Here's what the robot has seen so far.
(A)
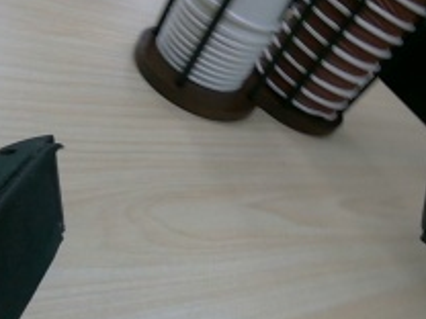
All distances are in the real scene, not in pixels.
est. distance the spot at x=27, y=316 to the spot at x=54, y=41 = 18.9 cm.
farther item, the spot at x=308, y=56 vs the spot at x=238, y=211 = The spot at x=308, y=56.
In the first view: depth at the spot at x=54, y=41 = 29.2 cm.
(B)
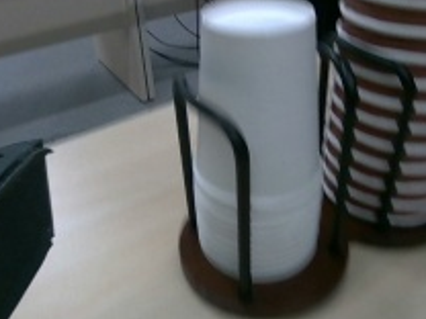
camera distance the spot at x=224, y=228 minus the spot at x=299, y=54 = 4.7 cm.
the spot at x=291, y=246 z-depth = 25.5 cm.
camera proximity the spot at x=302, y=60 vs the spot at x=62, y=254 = The spot at x=302, y=60.
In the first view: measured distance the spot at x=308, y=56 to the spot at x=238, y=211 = 15.1 cm.
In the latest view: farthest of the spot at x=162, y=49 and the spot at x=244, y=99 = The spot at x=162, y=49.
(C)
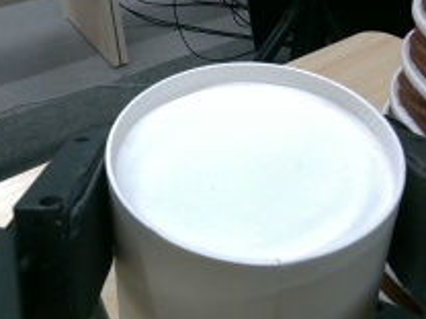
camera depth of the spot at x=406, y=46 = 13.4 cm.
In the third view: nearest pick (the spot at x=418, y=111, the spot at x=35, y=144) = The spot at x=418, y=111.
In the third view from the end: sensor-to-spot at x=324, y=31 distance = 33.5 cm.
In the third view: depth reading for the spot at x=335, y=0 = 133.3 cm.
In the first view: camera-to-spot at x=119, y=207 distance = 22.2 cm.
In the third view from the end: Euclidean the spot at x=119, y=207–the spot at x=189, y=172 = 5.7 cm.
